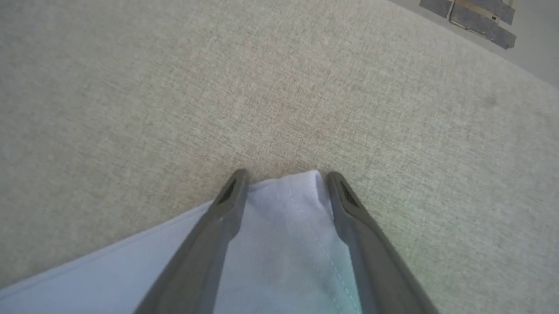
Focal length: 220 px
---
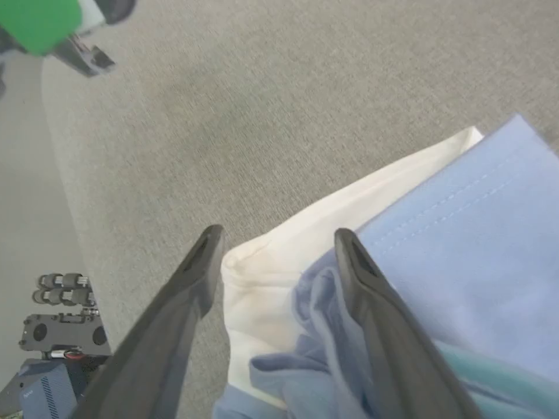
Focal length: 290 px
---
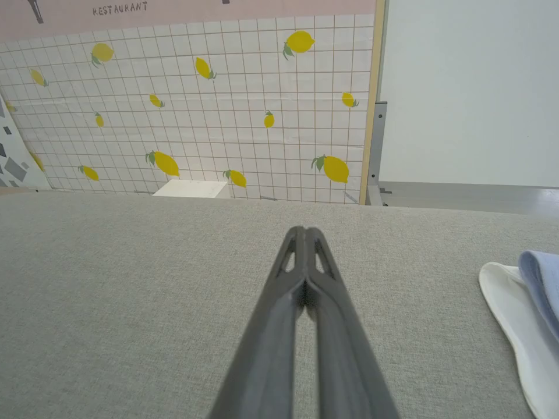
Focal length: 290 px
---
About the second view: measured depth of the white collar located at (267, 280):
155 mm.
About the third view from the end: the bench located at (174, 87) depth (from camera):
109 mm.
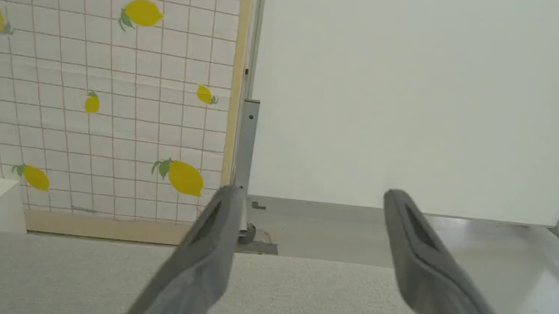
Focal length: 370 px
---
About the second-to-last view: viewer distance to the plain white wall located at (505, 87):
829 mm.
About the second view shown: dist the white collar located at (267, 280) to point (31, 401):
402 mm.
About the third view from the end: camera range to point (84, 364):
372 mm.
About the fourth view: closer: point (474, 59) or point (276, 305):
Point (276, 305).
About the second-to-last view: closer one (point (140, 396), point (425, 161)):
Point (140, 396).
